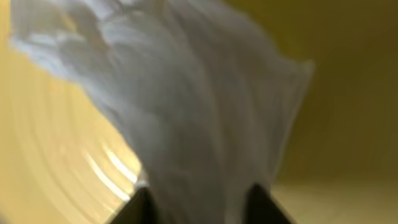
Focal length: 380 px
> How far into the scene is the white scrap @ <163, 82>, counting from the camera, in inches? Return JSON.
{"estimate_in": 3.6}
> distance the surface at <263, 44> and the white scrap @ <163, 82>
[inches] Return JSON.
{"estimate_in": 1.1}
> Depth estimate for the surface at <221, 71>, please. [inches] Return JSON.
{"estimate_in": 3.6}
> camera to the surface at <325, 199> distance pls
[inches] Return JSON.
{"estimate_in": 4.3}
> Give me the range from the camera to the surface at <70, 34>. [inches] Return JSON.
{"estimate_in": 3.8}
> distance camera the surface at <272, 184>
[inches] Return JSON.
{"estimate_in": 3.9}
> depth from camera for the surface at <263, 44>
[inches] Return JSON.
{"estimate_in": 3.7}
